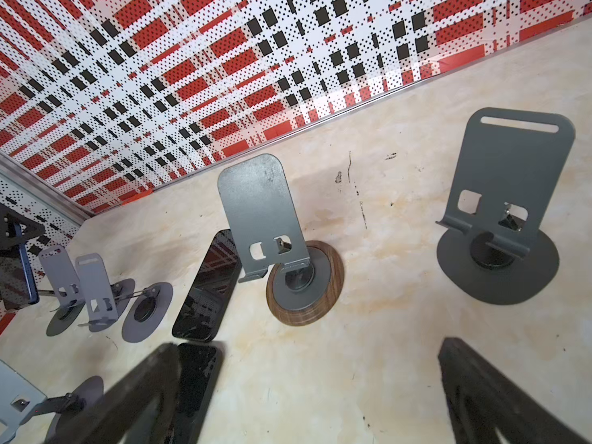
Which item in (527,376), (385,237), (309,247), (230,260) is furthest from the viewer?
(230,260)

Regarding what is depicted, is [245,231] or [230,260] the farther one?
[230,260]

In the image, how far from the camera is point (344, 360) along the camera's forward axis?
0.238 metres

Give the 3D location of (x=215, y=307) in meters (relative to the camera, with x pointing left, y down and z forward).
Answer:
(0.097, 0.097, 0.342)

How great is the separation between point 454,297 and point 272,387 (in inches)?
7.02

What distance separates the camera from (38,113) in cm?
59.6

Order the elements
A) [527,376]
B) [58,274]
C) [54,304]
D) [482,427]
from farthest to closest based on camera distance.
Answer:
[54,304]
[58,274]
[527,376]
[482,427]

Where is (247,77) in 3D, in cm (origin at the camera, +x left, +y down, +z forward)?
(9.1, -26.0, 51.2)

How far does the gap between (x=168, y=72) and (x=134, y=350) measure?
44.8 centimetres

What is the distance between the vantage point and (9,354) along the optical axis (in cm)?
52.8

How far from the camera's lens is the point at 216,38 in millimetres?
464

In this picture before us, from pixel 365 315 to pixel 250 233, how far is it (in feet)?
0.422

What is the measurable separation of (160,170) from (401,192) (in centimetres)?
61.6

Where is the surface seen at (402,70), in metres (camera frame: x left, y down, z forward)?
(-0.192, -0.256, 0.464)

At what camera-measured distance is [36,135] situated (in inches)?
25.12

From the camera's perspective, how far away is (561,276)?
0.195 metres

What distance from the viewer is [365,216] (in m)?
0.318

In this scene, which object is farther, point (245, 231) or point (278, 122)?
point (278, 122)

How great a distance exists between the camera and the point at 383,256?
0.906ft

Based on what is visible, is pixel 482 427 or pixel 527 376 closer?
pixel 482 427

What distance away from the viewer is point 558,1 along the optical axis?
35.5 cm

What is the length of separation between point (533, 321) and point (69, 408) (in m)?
0.500

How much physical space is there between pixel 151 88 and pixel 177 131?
96mm
